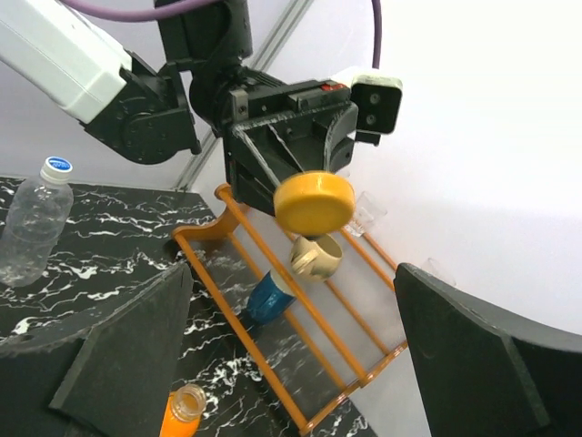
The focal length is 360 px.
Input: Wiping the photo from its left edge toward its right edge, which gets reached sooner, the small orange bottle near (186, 402) or the cap near (55, 172)? Return JSON.
Output: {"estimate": "the cap"}
Input: Which border of the image, left or right, is nearer to the small orange bottle near (186, 402)? Return JSON.
Output: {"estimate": "left"}
